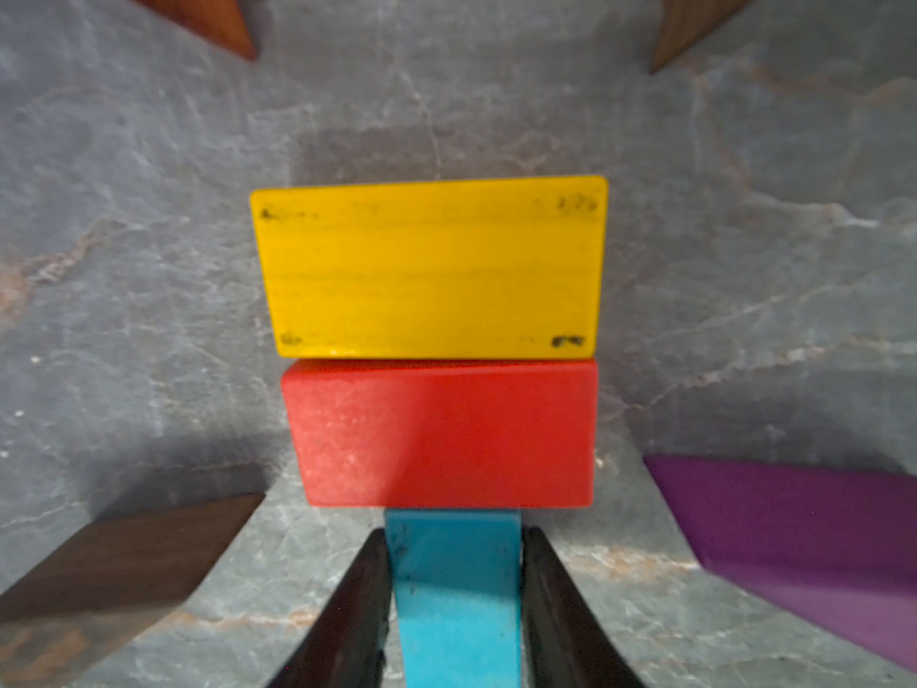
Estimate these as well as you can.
[INFO] TCP-closest the red block at pixel (441, 435) or the brown wedge at pixel (108, 572): The red block
[INFO] TCP-closest the yellow block at pixel (428, 268) or the long teal bar: The long teal bar
[INFO] the purple wedge at pixel (840, 548) L/R: Right
